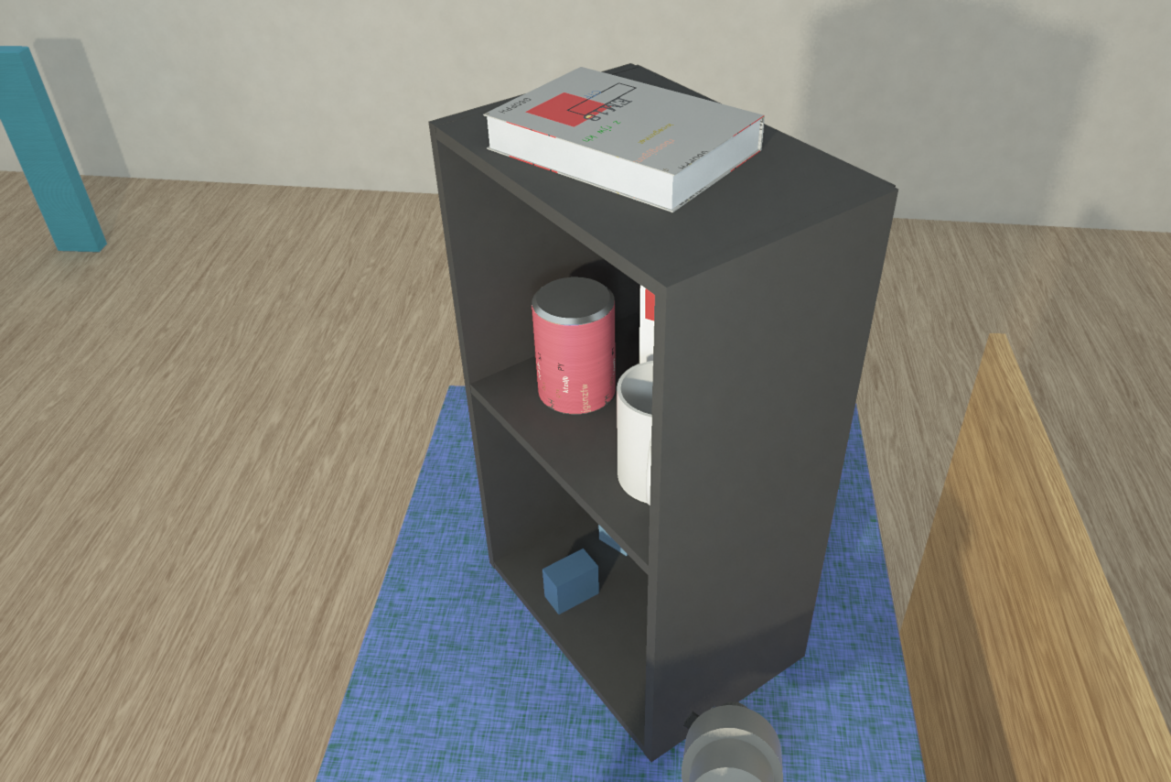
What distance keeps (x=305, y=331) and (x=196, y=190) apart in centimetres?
112.2

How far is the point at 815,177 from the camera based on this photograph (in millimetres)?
672

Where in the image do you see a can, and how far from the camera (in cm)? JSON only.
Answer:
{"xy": [574, 344], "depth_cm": 82.8}

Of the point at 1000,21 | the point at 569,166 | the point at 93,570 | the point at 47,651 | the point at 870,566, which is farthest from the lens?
the point at 1000,21

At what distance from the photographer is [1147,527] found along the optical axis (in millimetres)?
2134

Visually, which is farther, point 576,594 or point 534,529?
point 534,529

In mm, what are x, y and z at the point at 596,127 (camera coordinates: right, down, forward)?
(8, -190, 680)

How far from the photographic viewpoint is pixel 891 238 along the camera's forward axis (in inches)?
123.78

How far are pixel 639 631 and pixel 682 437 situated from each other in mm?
423

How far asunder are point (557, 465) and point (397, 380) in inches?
73.35

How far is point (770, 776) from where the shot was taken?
69.9 cm

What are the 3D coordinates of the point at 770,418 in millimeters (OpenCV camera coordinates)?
(140, 21, 712)

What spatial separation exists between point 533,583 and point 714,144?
587 millimetres

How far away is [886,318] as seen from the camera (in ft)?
9.16

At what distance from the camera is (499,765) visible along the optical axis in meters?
0.91

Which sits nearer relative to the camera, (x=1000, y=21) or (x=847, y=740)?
(x=847, y=740)

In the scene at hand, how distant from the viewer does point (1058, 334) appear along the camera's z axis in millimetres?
2706

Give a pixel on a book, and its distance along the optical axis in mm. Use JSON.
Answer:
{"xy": [626, 135], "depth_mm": 668}

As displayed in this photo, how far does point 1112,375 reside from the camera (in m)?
2.56
